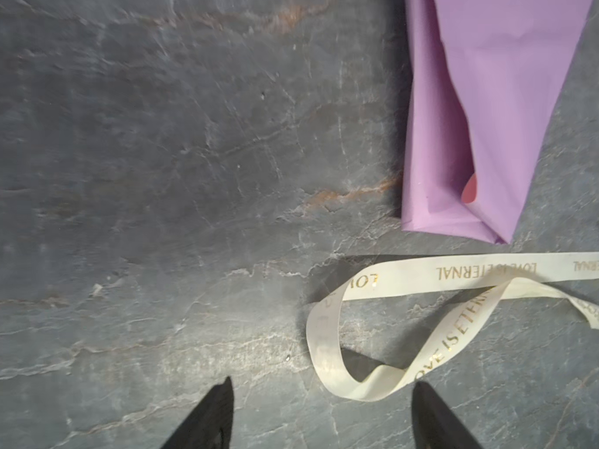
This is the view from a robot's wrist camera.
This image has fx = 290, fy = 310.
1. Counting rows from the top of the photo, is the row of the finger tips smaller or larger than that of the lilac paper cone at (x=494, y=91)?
larger
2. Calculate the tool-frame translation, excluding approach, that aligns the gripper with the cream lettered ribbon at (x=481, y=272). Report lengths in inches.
5.4 right, then 1.8 down
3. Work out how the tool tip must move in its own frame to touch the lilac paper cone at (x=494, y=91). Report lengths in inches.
4.6 right, then 3.1 up, then 5.7 forward
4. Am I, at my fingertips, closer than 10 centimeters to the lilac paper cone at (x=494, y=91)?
no
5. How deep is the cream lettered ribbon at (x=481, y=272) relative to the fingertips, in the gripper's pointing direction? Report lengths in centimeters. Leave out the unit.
13.9
